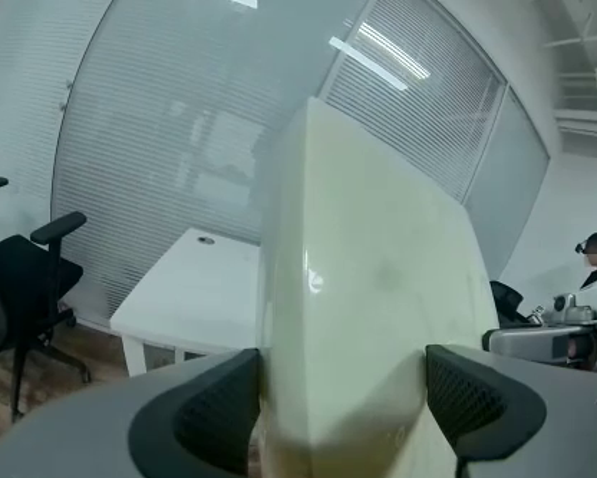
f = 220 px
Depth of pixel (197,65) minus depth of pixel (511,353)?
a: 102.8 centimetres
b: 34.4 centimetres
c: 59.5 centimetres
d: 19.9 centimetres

c

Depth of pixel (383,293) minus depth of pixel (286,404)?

2.6 centimetres

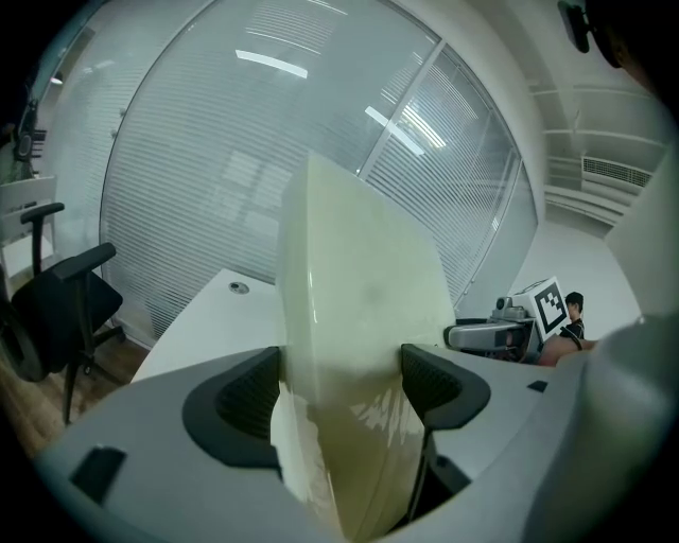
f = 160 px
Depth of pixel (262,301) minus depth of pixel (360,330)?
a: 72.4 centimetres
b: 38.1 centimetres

b

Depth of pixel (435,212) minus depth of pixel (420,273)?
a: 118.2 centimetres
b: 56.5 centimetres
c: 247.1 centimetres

b

